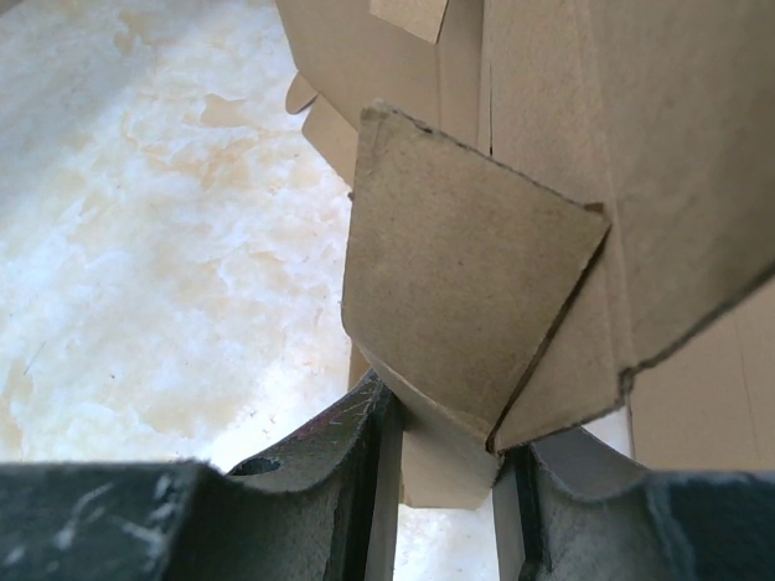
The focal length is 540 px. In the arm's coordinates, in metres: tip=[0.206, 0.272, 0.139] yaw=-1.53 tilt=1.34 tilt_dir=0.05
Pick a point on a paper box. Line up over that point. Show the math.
Paper box: at (470, 284)
Going straight down, the gripper lands at: (448, 361)
Error right in the image ≈ 0.009 m
Error up in the image ≈ -0.017 m (measured in the arm's xy plane; from this camera angle, the point appears above the landing spot)
Image right, in the arm's axes = (cos(yaw), sin(yaw)) = (cos(-1.53), sin(-1.53)) = (0.041, -0.999)
Image up, in the arm's axes = (-sin(yaw), cos(yaw)) = (0.999, 0.041)
Move = error right × image right + error up × image up = 0.009 × (0.041, -0.999) + (-0.017) × (0.999, 0.041) = (-0.017, -0.010) m
New position = tip + move = (0.206, 0.272) + (-0.017, -0.010) = (0.189, 0.262) m
Length of the move = √((-0.017)² + (-0.010)²) = 0.01972 m
Already lined up (within 0.02 m)? 0.01972 < 0.02, so yes
